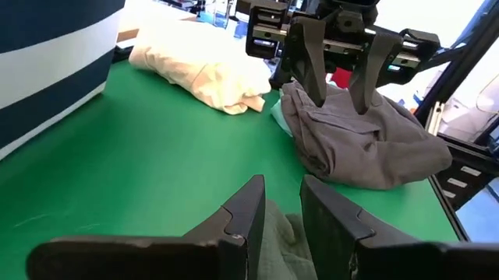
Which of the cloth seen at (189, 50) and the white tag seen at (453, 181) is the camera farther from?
white tag
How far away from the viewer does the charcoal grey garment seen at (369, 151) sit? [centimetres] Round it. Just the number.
42
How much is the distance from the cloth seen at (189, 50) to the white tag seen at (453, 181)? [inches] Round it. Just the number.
29
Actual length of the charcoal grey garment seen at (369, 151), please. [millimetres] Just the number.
264
